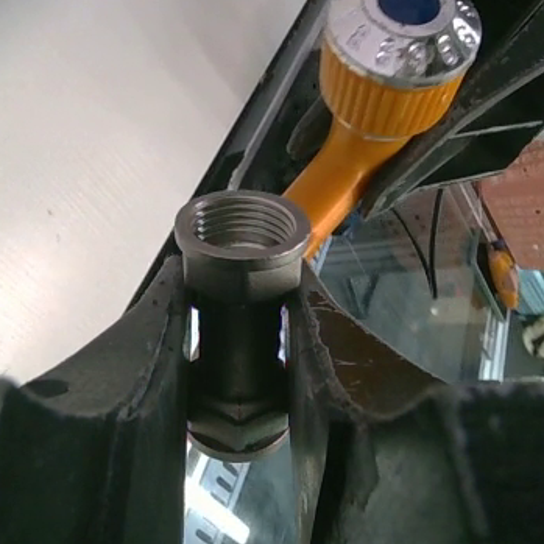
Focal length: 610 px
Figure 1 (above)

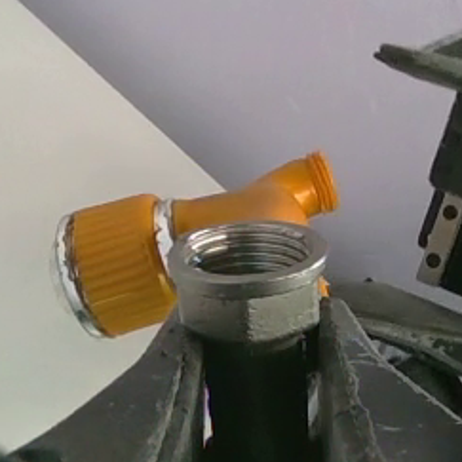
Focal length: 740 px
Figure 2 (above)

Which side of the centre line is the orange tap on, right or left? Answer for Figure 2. left
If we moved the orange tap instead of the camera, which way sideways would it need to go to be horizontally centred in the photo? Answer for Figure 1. left
